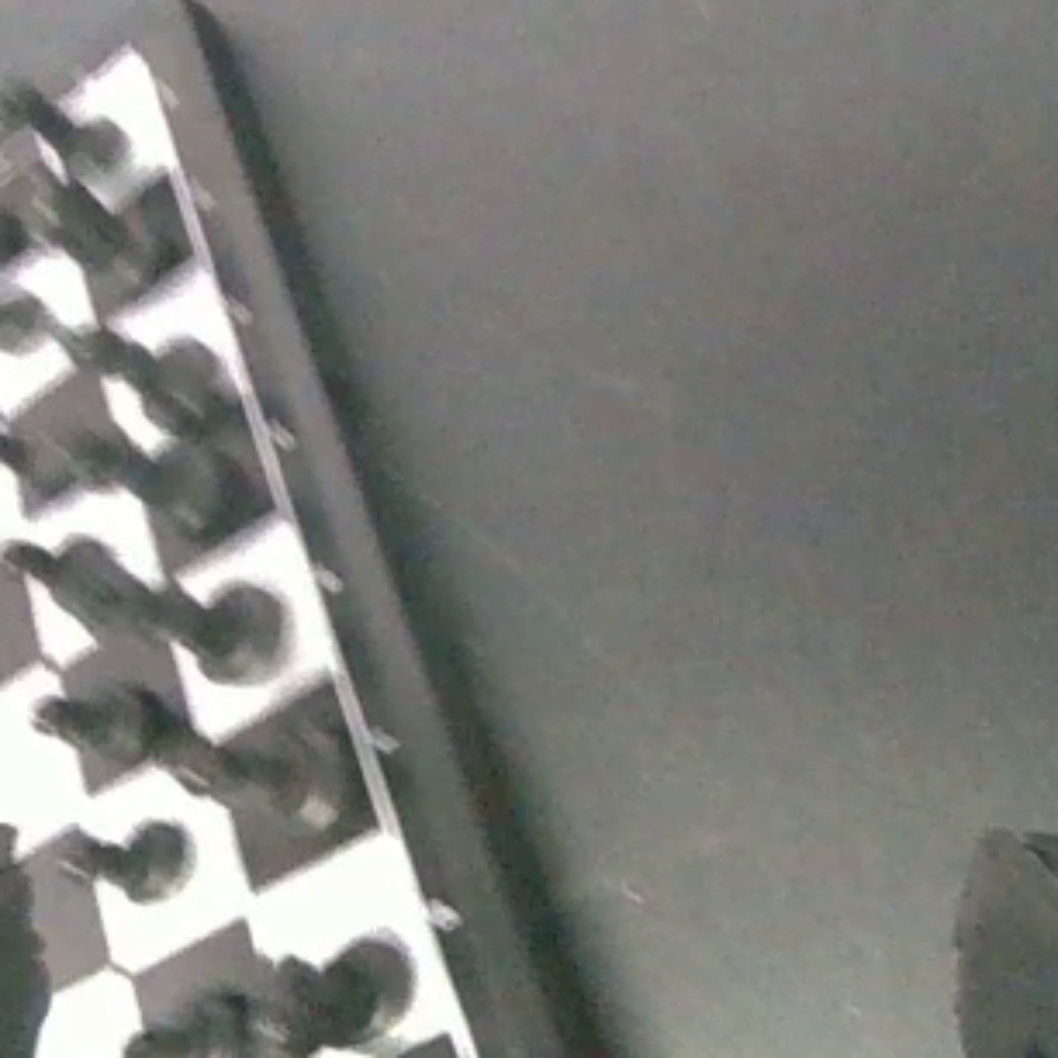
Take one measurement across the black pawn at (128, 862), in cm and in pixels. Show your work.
True span ≈ 2.3 cm
Opposite edges: (63, 862), (188, 862)
Span in the image = 188 − 63 = 125 px
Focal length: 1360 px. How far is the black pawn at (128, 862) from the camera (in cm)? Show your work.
Depth = focal length × true span ÷ span in the image = 1360 × 2.3 ÷ 125 = 25.0 cm
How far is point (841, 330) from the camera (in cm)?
23.1
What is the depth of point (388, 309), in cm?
28.1
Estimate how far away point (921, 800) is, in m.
0.20
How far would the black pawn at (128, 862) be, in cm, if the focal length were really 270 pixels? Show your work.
Depth = focal length × true span ÷ span in the image = 270 × 2.3 ÷ 125 = 5.0 cm
